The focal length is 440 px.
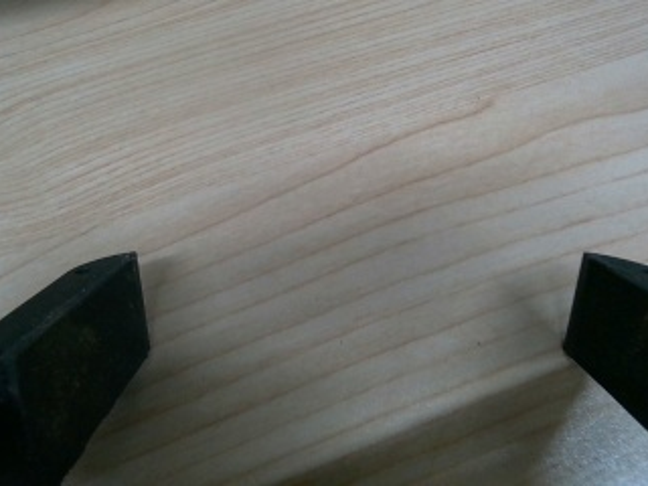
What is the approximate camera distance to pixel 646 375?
3.08 inches

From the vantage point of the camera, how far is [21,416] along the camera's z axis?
0.061 meters

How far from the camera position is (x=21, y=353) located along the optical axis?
0.059m

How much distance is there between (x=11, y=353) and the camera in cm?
5.8

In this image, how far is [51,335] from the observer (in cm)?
6.6

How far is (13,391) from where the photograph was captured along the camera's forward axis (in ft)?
0.195

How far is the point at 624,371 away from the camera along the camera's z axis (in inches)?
3.26
